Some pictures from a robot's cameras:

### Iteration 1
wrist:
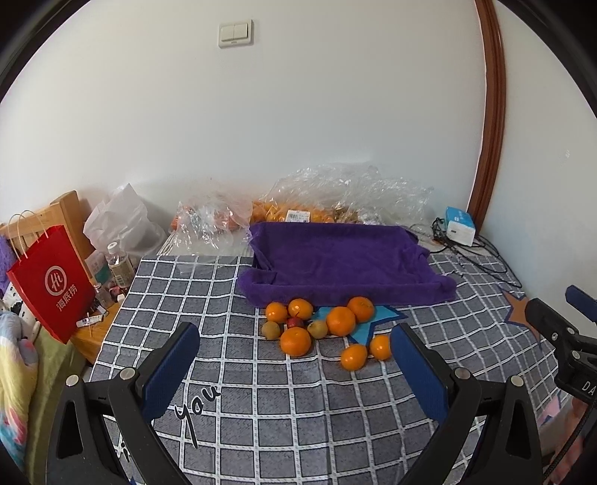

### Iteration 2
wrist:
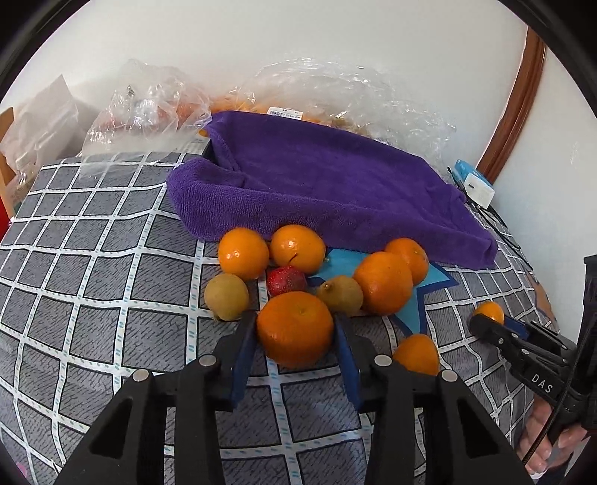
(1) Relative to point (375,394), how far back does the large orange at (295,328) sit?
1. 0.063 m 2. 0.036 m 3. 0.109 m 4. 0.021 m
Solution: 2
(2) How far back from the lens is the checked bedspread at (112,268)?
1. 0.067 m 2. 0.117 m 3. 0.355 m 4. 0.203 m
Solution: 2
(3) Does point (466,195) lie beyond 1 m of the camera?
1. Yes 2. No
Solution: 2
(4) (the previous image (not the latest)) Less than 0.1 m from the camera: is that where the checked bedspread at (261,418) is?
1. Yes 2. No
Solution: 2
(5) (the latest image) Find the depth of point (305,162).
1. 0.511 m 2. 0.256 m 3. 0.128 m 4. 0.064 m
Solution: 2
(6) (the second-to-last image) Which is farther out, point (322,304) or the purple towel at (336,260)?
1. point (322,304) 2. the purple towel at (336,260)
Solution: 2
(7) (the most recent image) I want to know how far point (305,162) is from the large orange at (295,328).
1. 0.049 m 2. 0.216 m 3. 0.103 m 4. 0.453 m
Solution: 2
